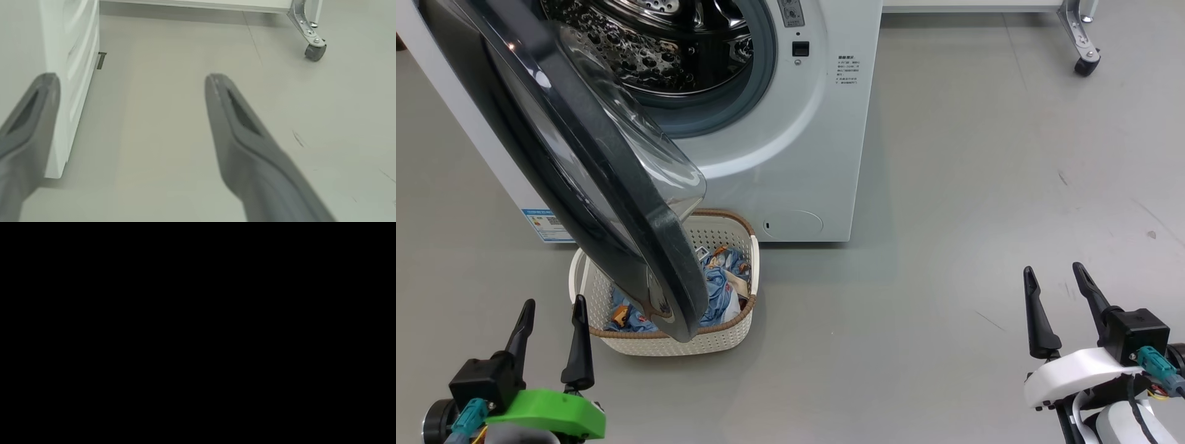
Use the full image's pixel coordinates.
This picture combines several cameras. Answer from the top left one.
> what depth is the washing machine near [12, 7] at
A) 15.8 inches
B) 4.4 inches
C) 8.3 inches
A
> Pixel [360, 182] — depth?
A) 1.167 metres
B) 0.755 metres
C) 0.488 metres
B
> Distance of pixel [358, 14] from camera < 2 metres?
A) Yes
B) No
A
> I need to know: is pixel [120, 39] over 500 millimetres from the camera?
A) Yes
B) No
A
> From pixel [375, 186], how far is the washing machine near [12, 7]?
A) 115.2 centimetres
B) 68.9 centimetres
B
